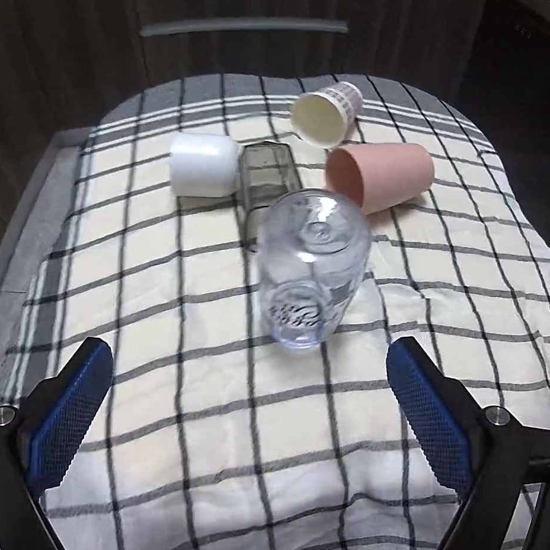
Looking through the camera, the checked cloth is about nine inches away.
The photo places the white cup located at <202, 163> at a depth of fourteen inches.
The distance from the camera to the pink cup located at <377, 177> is thirteen inches.
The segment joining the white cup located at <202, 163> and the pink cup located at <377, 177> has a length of seven inches.
